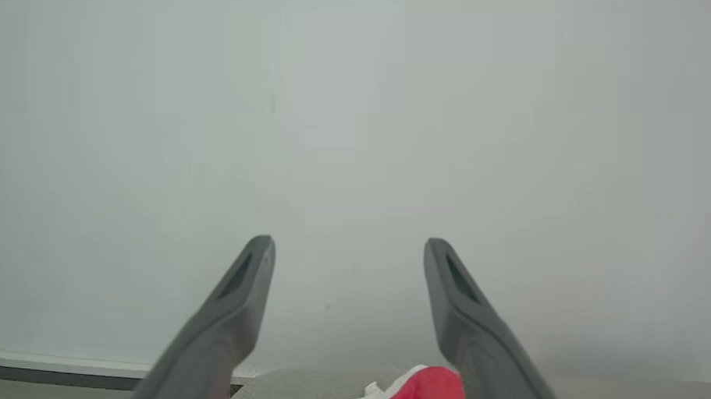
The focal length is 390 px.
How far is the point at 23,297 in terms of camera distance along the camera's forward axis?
0.617m

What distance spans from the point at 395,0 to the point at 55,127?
0.485m

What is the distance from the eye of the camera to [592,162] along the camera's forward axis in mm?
608

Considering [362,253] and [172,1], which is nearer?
[172,1]

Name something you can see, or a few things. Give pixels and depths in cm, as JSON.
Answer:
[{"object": "wall", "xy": [356, 69], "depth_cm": 52.2}]

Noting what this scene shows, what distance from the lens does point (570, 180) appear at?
61.9cm

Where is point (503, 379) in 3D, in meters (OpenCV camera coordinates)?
(0.026, 0.032, 0.065)

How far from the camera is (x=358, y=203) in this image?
1.991 ft

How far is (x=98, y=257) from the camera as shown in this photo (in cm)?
60.1

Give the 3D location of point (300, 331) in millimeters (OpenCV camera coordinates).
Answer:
(-107, 254, 709)

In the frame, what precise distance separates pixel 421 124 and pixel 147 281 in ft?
1.698

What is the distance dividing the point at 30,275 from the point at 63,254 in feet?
0.260

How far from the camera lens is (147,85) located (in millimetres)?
505

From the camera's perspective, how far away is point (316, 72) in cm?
51.9

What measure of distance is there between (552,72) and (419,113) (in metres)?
0.197

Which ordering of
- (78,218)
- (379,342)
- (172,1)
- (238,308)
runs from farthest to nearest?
1. (379,342)
2. (78,218)
3. (172,1)
4. (238,308)

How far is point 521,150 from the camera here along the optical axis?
0.591 meters

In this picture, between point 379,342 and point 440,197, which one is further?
point 379,342
